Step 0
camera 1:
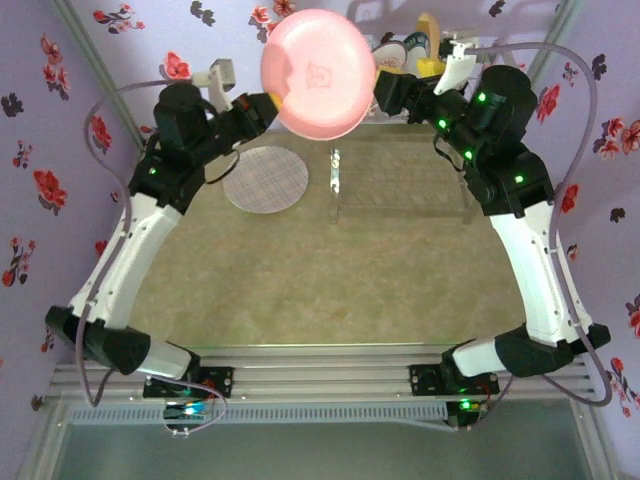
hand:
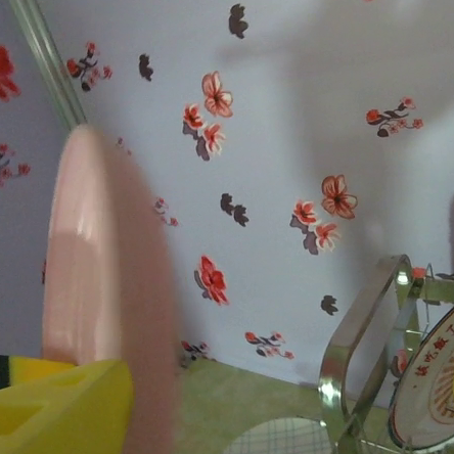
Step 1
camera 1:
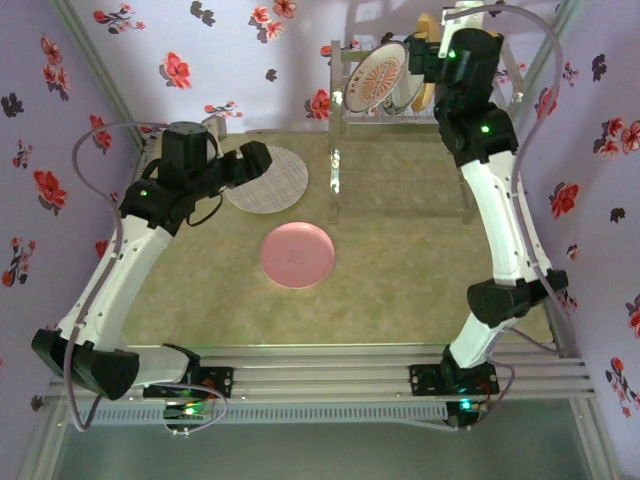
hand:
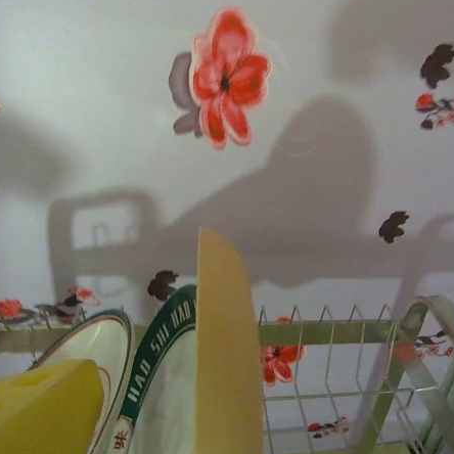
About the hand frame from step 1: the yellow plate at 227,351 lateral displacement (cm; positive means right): -2.5
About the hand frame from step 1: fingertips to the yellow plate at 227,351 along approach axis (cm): 5.1
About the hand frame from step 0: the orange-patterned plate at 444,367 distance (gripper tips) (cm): 31.3
